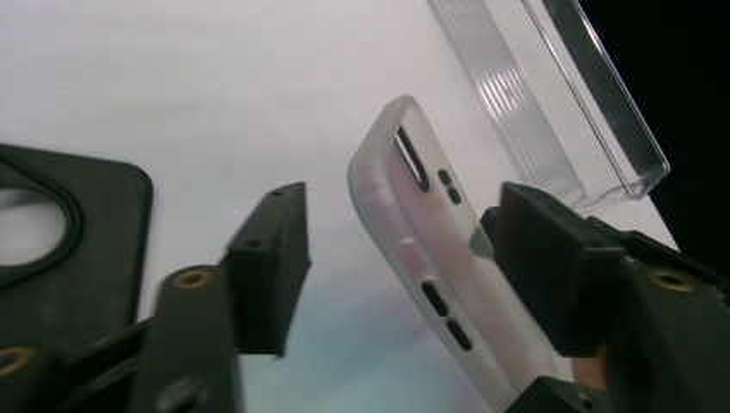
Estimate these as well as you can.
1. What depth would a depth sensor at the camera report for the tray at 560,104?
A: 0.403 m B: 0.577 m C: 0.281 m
A
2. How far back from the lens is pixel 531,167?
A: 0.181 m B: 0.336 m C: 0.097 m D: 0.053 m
B
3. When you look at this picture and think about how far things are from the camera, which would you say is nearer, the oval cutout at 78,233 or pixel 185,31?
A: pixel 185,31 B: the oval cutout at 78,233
B
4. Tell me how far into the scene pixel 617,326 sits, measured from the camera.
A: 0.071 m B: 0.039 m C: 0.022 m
A
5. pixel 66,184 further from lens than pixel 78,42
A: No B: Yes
A
